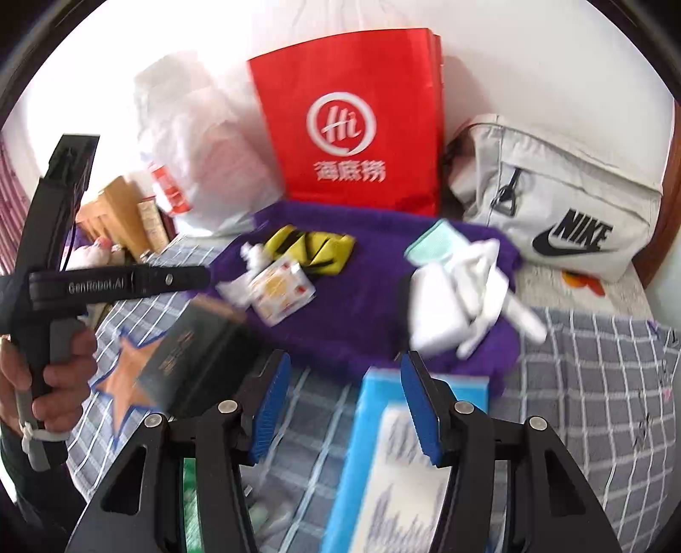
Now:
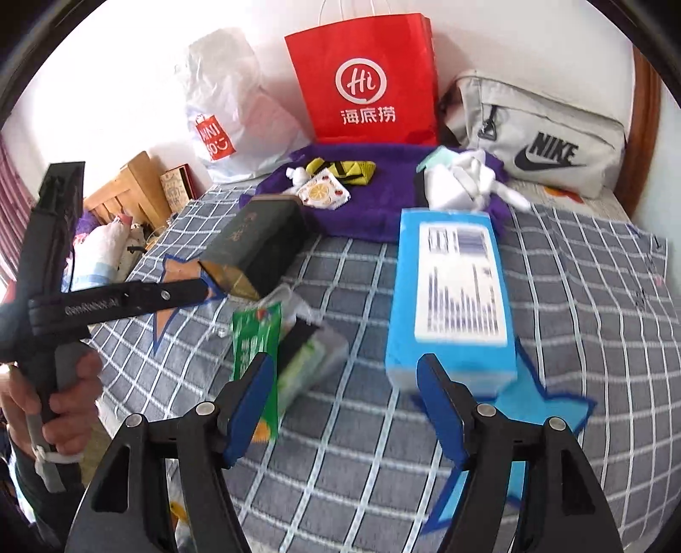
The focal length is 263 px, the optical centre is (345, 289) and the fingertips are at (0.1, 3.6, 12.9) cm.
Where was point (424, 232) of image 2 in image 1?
[387, 427]
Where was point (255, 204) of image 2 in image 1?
[193, 314]
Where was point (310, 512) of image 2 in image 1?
out of view
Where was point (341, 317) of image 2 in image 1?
[286, 478]
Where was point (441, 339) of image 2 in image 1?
out of view
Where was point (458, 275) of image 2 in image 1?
[417, 495]
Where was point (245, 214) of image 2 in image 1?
[181, 330]
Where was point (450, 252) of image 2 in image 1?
[415, 461]
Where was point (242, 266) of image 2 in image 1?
[171, 410]
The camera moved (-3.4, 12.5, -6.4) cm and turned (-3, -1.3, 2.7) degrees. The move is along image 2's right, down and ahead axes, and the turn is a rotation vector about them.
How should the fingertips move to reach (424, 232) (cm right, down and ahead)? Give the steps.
Match in image 1: (387, 427)
Lens distortion: too large to triangulate
Depth by eye: about 21.6 cm
Right of the camera: about 6.8 cm
Down from the camera: about -4.9 cm
Offset = (right, down, depth) - fingertips = (6.8, -4.9, 21.6) - (0.1, 3.6, 12.9) = (6.7, -8.5, 8.7) cm
Between the fingers? no
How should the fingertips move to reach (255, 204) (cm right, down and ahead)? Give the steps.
Match in image 1: (193, 314)
Lens distortion: too large to triangulate
Depth by eye: about 29.9 cm
Right of the camera: about -11.2 cm
Down from the camera: about -10.6 cm
Offset = (right, down, depth) - fingertips = (-11.2, -10.6, 29.9) - (0.1, 3.6, 12.9) = (-11.3, -14.2, 17.0) cm
Between the fingers? no
